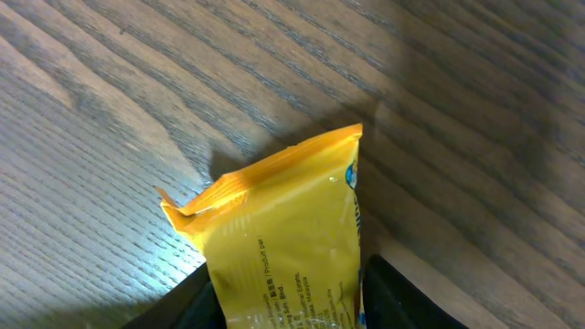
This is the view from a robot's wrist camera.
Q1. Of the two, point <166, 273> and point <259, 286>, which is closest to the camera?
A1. point <259, 286>

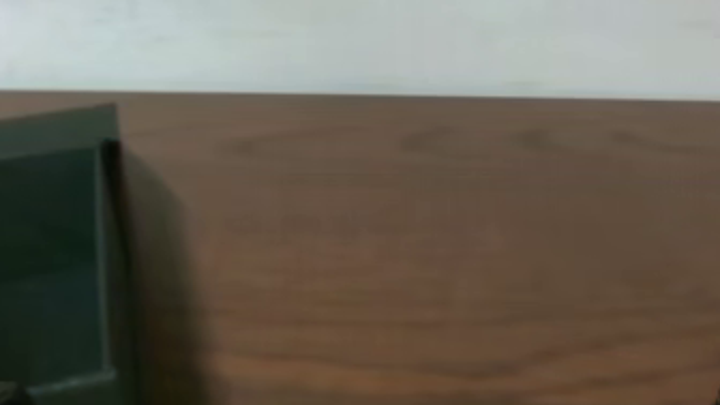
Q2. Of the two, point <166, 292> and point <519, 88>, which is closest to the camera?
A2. point <166, 292>

